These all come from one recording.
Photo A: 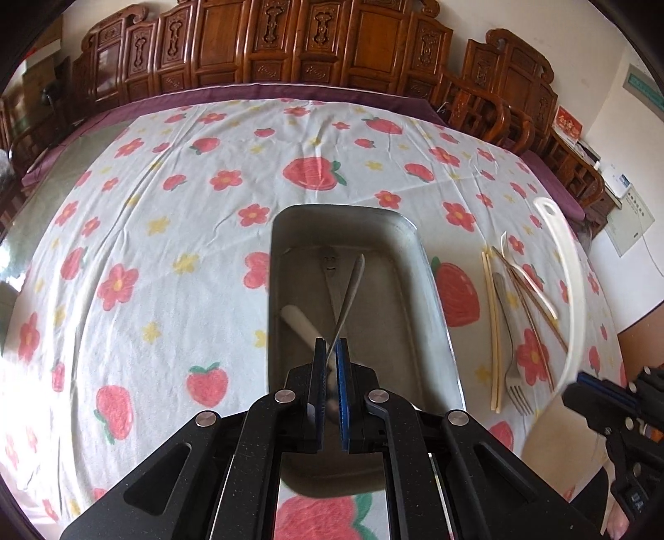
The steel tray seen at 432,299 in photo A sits 7 inches from the camera.
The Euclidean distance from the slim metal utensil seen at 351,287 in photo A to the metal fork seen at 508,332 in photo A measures 7 inches.
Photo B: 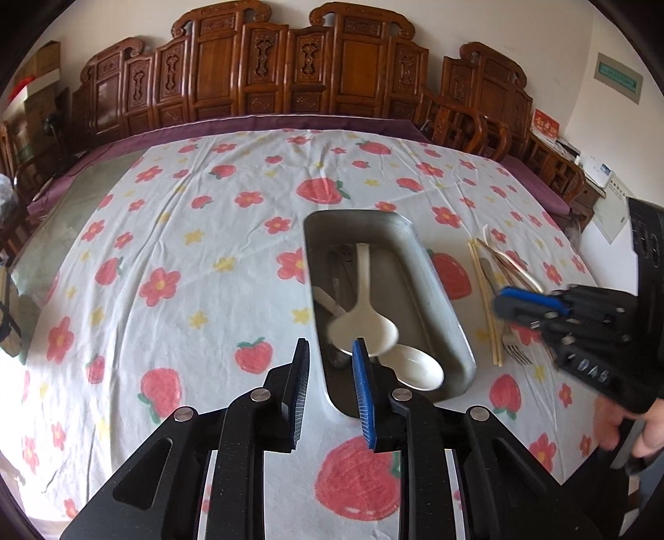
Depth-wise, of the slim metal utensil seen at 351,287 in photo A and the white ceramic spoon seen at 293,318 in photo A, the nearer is the white ceramic spoon.
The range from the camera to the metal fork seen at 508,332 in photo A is 9 inches.
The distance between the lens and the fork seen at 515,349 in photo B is 10 inches.
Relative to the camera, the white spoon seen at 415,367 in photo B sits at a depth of 7 inches.
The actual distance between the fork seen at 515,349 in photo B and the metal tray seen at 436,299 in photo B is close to 5 inches.
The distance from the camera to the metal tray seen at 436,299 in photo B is 9 inches.
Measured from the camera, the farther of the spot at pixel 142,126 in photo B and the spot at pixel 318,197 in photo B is the spot at pixel 142,126 in photo B.
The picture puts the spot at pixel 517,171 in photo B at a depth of 36 inches.
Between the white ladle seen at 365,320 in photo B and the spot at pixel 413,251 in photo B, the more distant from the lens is the spot at pixel 413,251 in photo B.
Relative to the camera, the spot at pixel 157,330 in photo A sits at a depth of 7 inches.
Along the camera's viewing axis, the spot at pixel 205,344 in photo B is 9 inches out.
